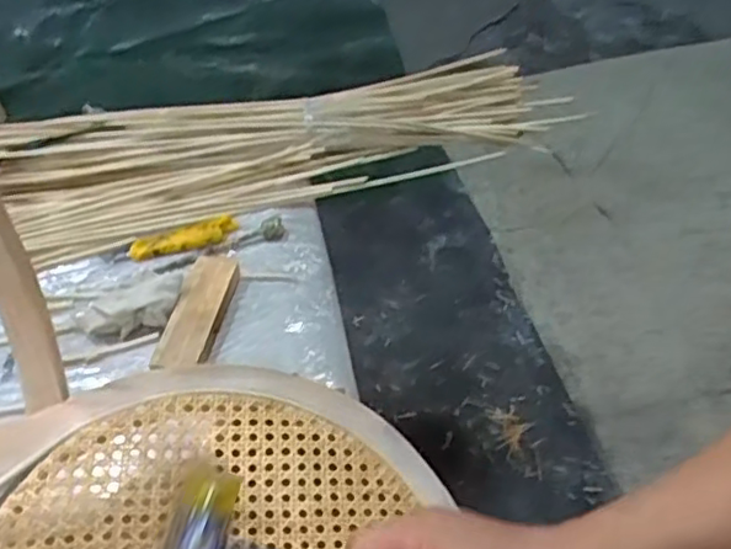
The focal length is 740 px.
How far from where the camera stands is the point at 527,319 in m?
1.827

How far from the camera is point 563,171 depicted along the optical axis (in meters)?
2.074

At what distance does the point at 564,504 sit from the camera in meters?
1.528

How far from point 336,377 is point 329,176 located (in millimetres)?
349

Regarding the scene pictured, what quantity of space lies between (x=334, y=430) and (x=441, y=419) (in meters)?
1.006

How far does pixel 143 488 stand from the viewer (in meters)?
0.610

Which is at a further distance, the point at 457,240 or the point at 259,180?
the point at 457,240

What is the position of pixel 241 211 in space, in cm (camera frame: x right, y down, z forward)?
(-16.7, -8.5, 100.2)

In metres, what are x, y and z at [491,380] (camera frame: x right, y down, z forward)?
(0.294, 0.248, 1.731)

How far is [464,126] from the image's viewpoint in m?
1.066

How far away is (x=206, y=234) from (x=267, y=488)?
0.410m

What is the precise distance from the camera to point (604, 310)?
180.9 centimetres

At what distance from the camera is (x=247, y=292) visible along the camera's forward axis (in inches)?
35.34

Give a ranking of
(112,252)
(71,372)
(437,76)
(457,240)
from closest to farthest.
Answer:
(71,372) < (112,252) < (437,76) < (457,240)

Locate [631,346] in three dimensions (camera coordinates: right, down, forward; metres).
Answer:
(0.622, 0.168, 1.734)

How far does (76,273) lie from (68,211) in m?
0.109

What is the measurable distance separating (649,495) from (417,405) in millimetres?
1295

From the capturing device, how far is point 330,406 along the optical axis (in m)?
0.681

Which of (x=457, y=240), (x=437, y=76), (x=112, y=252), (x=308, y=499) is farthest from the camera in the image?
(x=457, y=240)

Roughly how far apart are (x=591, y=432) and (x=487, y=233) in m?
0.703

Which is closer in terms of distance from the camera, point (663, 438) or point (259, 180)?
point (259, 180)

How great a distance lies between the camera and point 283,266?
3.052 ft

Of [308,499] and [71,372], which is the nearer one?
[308,499]
